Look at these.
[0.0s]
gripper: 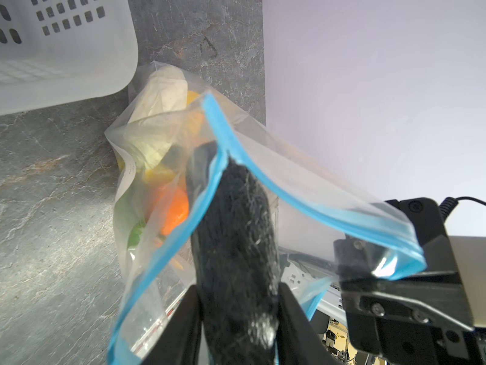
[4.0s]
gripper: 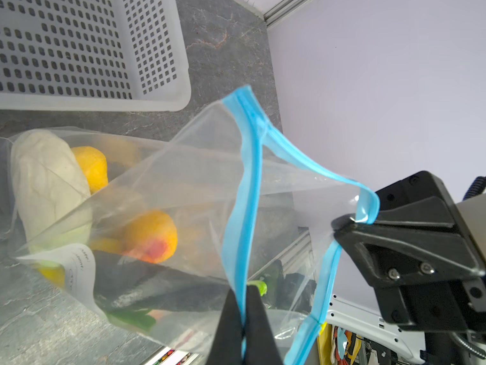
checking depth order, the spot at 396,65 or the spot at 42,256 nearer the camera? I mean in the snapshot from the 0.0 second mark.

the spot at 42,256

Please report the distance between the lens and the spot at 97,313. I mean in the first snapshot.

about 27.3cm

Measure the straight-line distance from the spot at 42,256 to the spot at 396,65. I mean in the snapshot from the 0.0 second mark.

about 71.0cm

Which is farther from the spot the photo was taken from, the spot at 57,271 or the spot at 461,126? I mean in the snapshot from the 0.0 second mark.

the spot at 461,126

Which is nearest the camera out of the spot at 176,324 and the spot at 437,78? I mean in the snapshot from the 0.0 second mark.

the spot at 176,324

